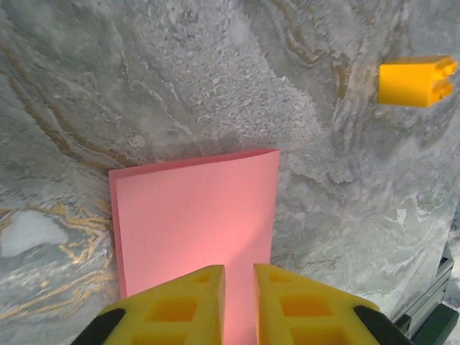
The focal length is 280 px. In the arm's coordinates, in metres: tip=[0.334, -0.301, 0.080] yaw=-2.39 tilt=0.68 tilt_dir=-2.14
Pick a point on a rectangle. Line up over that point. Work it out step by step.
Rectangle: at (195, 213)
Going straight down, the gripper lands at: (167, 220)
Gap right in the picture ≈ 0.015 m
Gap up in the picture ≈ 0.000 m
Picture right, in the arm's axes = (cos(yaw), sin(yaw)) = (cos(-2.39), sin(-2.39)) = (-0.731, -0.683)
Picture up, in the arm's axes = (-sin(yaw), cos(yaw)) = (0.683, -0.731)
Move = gap right × picture right + gap up × picture up = 0.015 × (-0.731, -0.683) + 0.000 × (0.683, -0.731) = (-0.011, -0.010) m
Target = tip + move = (0.334, -0.301) + (-0.011, -0.010) = (0.323, -0.311) m
Distance to move = √((-0.011)² + (-0.010)²) = 0.015 m
Already lined up (within 0.02 m)? 0.015 < 0.02, so yes
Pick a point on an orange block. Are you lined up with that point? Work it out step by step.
Orange block: at (417, 81)
Going straight down, the gripper lands at: (167, 220)
Gap right in the picture ≈ 0.190 m
Gap up in the picture ≈ 0.064 m
Picture right, in the arm's axes = (cos(yaw), sin(yaw)) = (cos(-2.39), sin(-2.39)) = (-0.731, -0.683)
Picture up, in the arm's axes = (-sin(yaw), cos(yaw)) = (0.683, -0.731)
Move = gap right × picture right + gap up × picture up = 0.190 × (-0.731, -0.683) + 0.064 × (0.683, -0.731) = (-0.095, -0.177) m
Target = tip + move = (0.334, -0.301) + (-0.095, -0.177) = (0.239, -0.478) m
Distance to move = √((-0.095)² + (-0.177)²) = 0.201 m
Lined up (within 0.02 m)? 0.201 ≥ 0.02, so no
